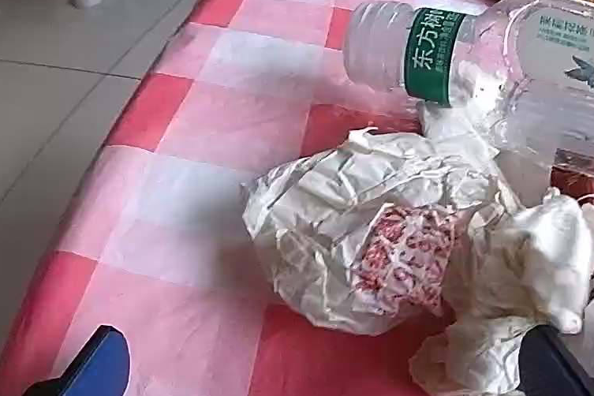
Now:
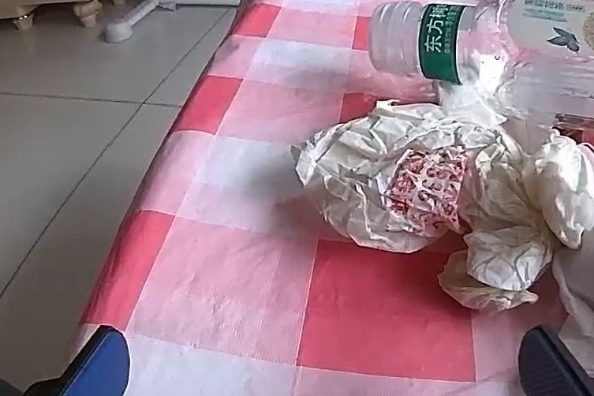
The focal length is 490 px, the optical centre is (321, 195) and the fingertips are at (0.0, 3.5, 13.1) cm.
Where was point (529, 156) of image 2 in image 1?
[528, 212]
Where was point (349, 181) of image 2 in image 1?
[307, 243]
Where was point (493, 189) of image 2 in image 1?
[487, 269]
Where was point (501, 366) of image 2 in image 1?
out of view
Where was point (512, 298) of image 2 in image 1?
out of view
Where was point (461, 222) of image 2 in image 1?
[444, 307]
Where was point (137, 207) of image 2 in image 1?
[57, 243]
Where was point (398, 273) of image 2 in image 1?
[361, 353]
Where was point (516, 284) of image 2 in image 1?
[502, 385]
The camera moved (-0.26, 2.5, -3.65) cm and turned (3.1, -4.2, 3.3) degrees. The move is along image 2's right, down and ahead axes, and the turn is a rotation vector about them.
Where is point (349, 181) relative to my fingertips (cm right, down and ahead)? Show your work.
In image 1: (307, 243)
Lens distortion: small
With the camera's turn undone = (307, 243) rotated by (-3.1, 4.2, -3.3) degrees = (347, 270)
Disparity in y = 270 − 181 = 89 px
Pixels from centre = 270 − 195 = 75 px
Depth = (focal length × move down − pixels from centre × move ahead) / disparity = (490 × 2.5 − 75 × (-3.65)) / 89 = (1225 − (-273.75)) / 89 = 1498.75 / 89 = 16.8 cm
Right of the camera = (x − centre x) × depth / focal length = (349 − 321) × 16.8 / 490 = 1.0 cm
Down from the camera = (y − centre y) × depth / focal length = (181 − 195) × 16.8 / 490 = -0.5 cm
Offset = (right, down, depth) − fingertips = (1.0, -0.5, 16.8) − (0.0, 3.5, 13.1) = (1.0, -4.0, 3.7) cm
Is that point where the fingertips would close? no
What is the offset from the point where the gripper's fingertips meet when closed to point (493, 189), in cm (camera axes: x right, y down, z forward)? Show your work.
In image 1: (487, 269)
Lens distortion: small
With the camera's turn undone = (487, 269) rotated by (-3.1, 4.2, -3.3) degrees = (535, 288)
Disparity in y = 288 − 189 = 99 px
Pixels from centre = 288 − 195 = 93 px
Depth = (focal length × move down − pixels from centre × move ahead) / disparity = (490 × 2.5 − 93 × (-3.65)) / 99 = (1225 − (-339.45)) / 99 = 1564.45 / 99 = 15.8 cm
Right of the camera ≈ 5.8 cm
Down from the camera ≈ -0.2 cm
Offset = (right, down, depth) − fingertips = (5.8, -0.2, 15.8) − (0.0, 3.5, 13.1) = (5.8, -3.7, 2.7) cm
Is that point where the fingertips would close? no
